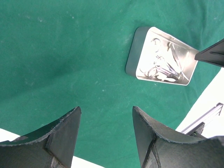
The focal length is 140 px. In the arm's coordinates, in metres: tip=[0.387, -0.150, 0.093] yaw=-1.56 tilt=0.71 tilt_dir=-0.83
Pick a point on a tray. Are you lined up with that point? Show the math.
Tray: at (135, 52)
Where the gripper would land, going straight down: (81, 84)
Error right in the image ~ 0.093 m
Error up in the image ~ 0.042 m
Image right, in the arm's axes = (cos(yaw), sin(yaw)) = (cos(-1.56), sin(-1.56)) = (0.011, -1.000)
Image up, in the arm's axes = (-sin(yaw), cos(yaw)) = (1.000, 0.011)
Move = error right * image right + error up * image up = 0.093 * (0.011, -1.000) + 0.042 * (1.000, 0.011) = (0.043, -0.093) m
Goal = tip + move = (0.387, -0.150) + (0.043, -0.093) = (0.430, -0.243) m
Distance to move = sqrt(0.043**2 + (-0.093)**2) = 0.102 m
Lined up (within 0.02 m)? 0.102 >= 0.02, so no
